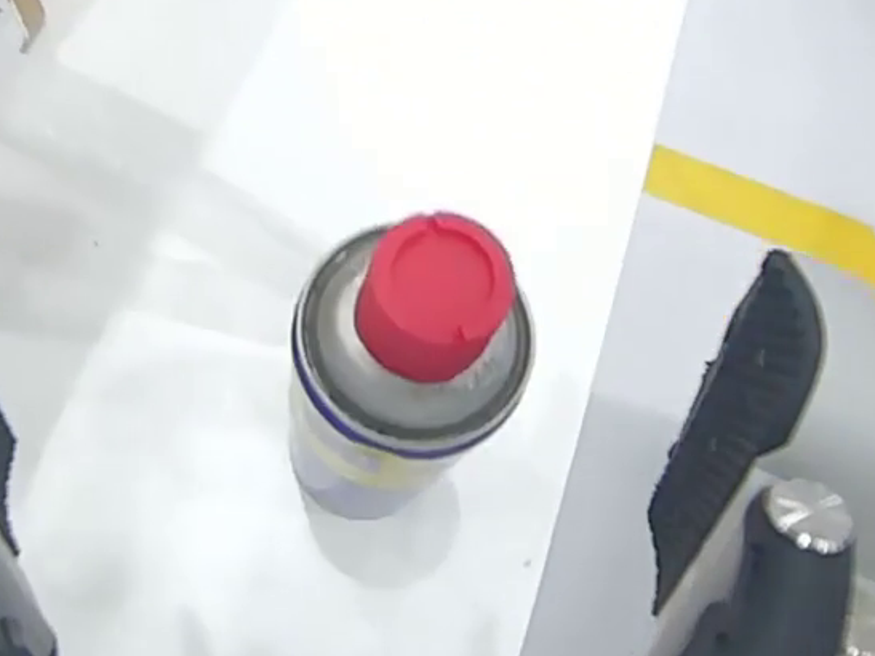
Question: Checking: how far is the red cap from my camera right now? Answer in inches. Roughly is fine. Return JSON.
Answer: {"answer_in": 7}

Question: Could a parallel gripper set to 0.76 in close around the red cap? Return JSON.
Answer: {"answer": false}

